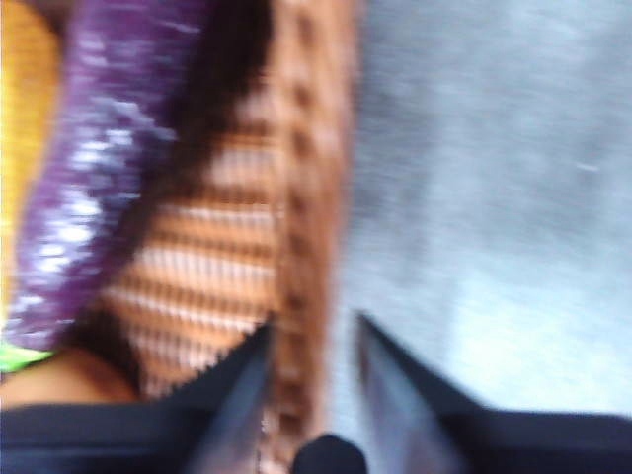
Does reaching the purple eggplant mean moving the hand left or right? left
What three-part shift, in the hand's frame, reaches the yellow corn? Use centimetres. left 9.4, up 7.8 and forward 4.0
